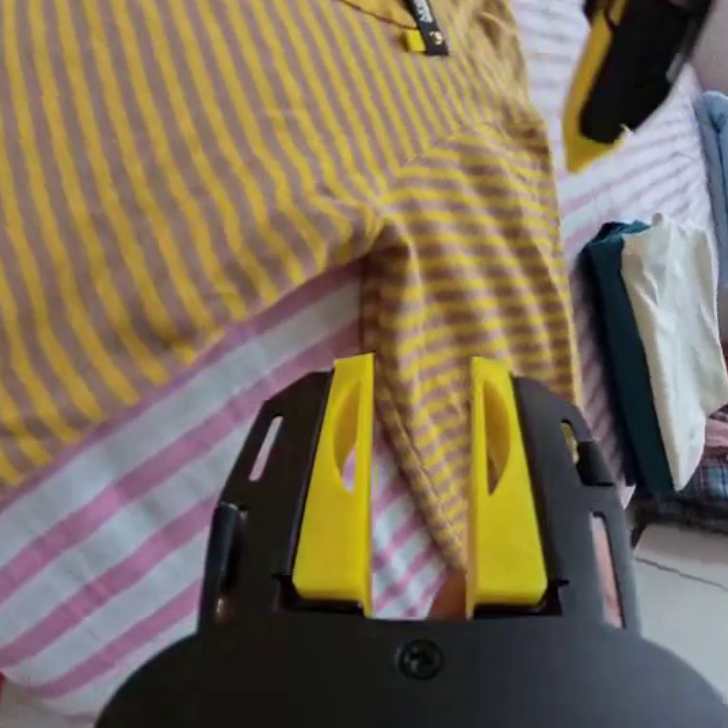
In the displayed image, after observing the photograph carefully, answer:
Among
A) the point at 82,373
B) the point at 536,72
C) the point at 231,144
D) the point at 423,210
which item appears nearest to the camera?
the point at 82,373

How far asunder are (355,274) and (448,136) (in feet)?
0.50

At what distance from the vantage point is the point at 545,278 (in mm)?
354

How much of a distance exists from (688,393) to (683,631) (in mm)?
977

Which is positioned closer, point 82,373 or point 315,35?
point 82,373

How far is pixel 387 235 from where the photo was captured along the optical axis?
0.749 ft

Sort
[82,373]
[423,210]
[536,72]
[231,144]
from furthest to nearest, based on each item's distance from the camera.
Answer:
1. [536,72]
2. [423,210]
3. [231,144]
4. [82,373]

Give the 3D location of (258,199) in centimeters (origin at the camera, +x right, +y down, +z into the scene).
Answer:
(-6.4, -9.6, 21.1)

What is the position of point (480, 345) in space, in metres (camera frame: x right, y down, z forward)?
(0.100, -0.017, 0.317)

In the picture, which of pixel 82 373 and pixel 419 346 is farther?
pixel 419 346

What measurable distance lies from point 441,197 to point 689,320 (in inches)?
19.17

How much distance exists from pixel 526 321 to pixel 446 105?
215 millimetres

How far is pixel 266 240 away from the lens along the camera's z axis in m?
0.21

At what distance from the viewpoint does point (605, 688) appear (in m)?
0.04

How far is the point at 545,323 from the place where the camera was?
363 mm

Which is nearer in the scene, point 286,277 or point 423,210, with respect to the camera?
point 286,277

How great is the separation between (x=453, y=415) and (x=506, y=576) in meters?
0.26

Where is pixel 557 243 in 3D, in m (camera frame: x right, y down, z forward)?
(0.207, -0.133, 0.367)

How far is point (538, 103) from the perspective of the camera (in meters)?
0.37

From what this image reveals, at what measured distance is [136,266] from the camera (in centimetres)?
17.8

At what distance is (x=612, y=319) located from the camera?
0.42 metres

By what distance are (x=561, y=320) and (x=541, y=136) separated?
0.20 metres

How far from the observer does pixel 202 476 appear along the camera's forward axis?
220mm
